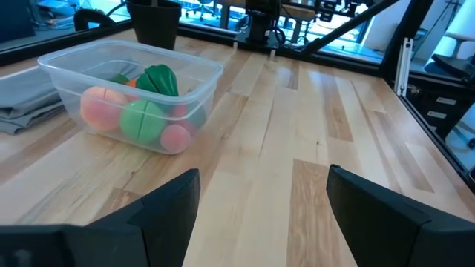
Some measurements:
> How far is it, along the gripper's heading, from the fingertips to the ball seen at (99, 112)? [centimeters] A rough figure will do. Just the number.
15
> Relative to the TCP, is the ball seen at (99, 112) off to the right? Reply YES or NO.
NO
